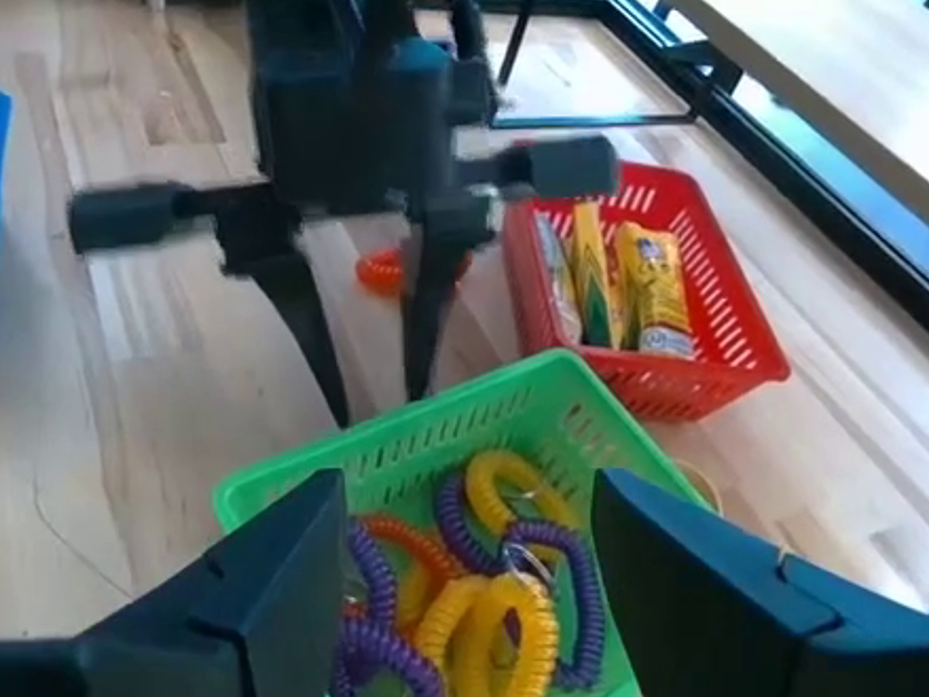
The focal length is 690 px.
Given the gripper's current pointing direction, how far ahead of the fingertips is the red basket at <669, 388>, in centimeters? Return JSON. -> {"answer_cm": 19.5}
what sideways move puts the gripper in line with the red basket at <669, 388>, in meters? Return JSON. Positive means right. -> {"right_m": 0.104}
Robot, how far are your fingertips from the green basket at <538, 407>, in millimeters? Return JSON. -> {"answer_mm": 178}
